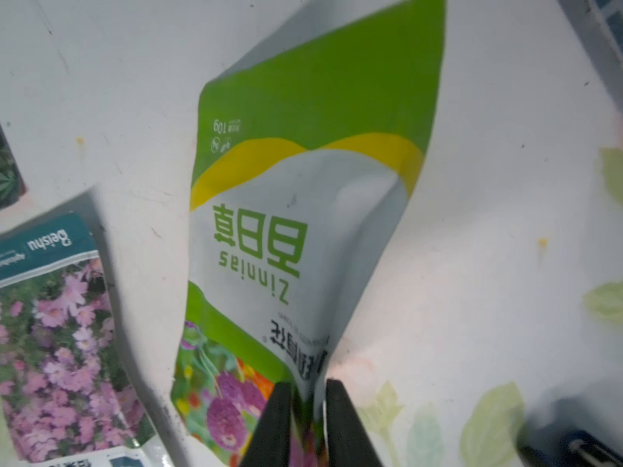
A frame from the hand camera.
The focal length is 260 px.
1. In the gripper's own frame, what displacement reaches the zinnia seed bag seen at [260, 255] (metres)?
0.018 m left, 0.033 m up, 0.034 m forward
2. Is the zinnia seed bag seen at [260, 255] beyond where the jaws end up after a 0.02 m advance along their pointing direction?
yes
